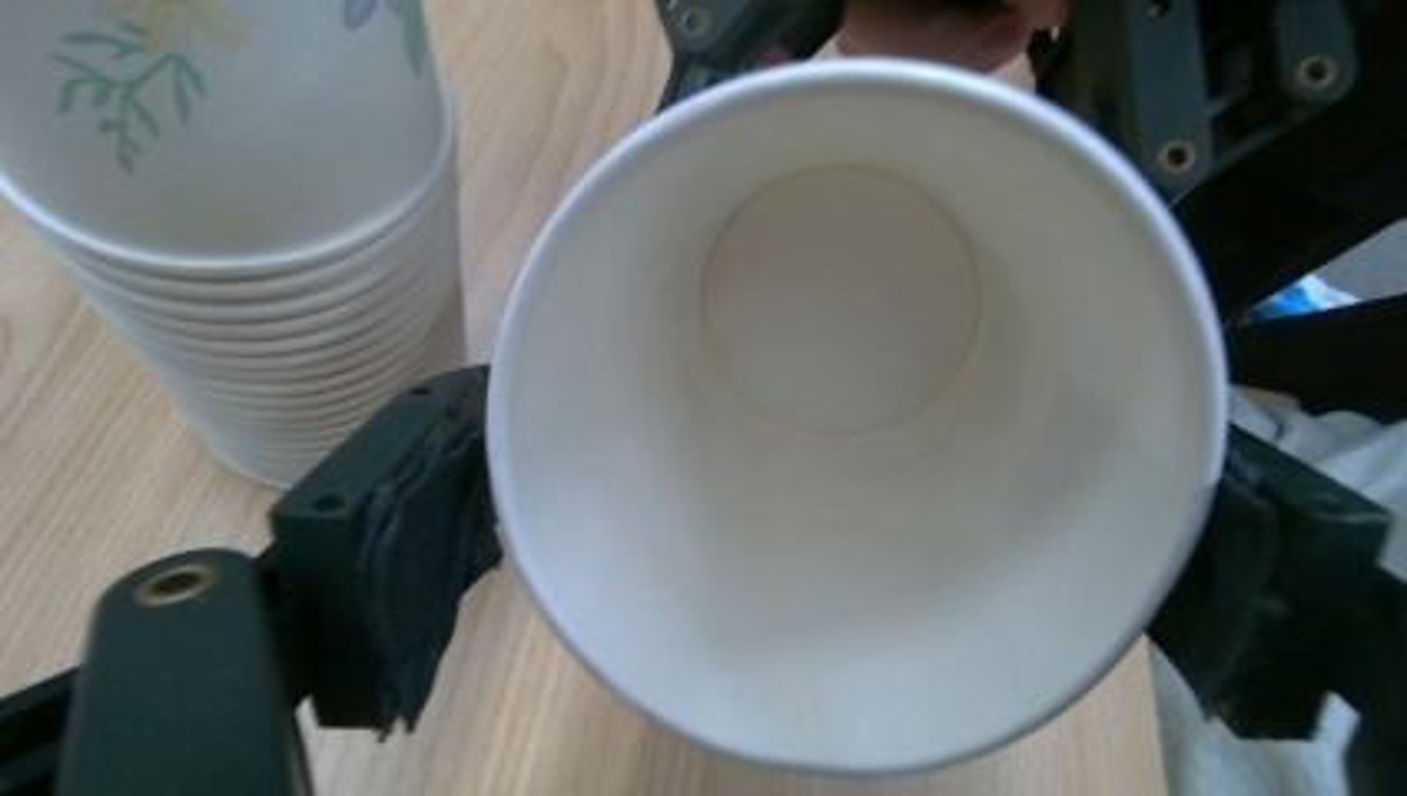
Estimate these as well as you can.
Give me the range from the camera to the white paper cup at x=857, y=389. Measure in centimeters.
13.1
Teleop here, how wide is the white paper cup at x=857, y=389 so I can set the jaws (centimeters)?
6.9
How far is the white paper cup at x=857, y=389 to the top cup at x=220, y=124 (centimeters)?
10.5
